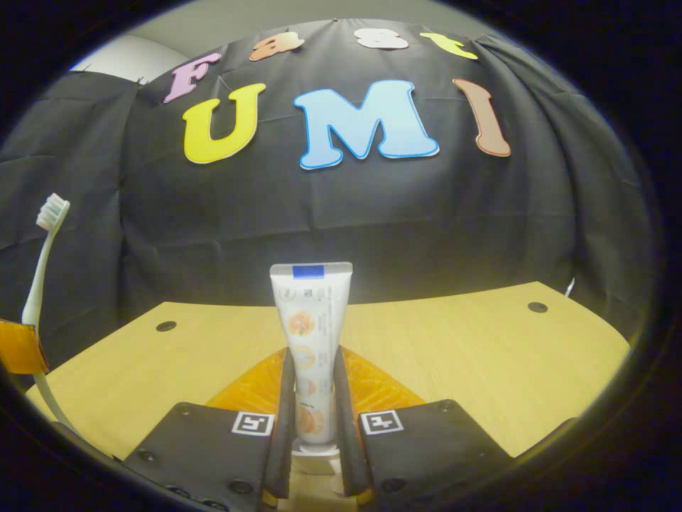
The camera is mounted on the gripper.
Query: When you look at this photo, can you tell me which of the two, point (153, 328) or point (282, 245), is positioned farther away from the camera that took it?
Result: point (282, 245)
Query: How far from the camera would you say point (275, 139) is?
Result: approx. 507 millimeters
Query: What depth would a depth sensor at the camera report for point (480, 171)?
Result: approx. 455 millimeters
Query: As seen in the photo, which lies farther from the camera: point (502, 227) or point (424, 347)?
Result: point (502, 227)
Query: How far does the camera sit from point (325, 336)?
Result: approx. 116 millimeters
